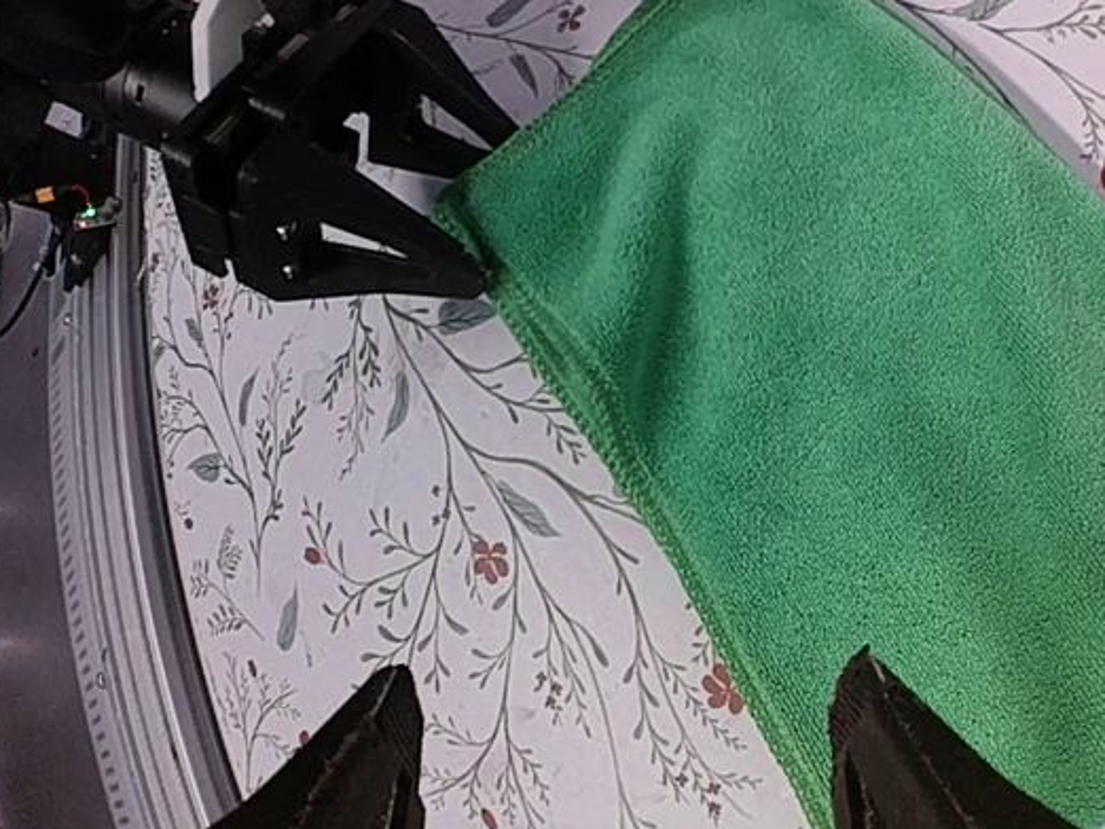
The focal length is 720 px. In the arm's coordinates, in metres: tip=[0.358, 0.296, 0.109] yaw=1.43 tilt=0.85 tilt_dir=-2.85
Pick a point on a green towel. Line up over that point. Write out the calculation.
Green towel: at (913, 415)
Where the gripper would land: (772, 632)
Offset right in the image ≈ 0.039 m
Offset up in the image ≈ 0.050 m
Image right, in the arm's axes = (cos(yaw), sin(yaw)) = (cos(1.43), sin(1.43)) = (0.140, 0.990)
Image up, in the arm's axes = (-sin(yaw), cos(yaw)) = (-0.990, 0.140)
Move = offset right * image right + offset up * image up = 0.039 * (0.140, 0.990) + 0.050 * (-0.990, 0.140) = (-0.044, 0.046) m
Goal = tip + move = (0.358, 0.296) + (-0.044, 0.046) = (0.314, 0.342) m
Distance to move = sqrt((-0.044)^2 + 0.046^2) = 0.064 m
Lined up before moving (within 0.02 m)? 0.064 >= 0.02, so no
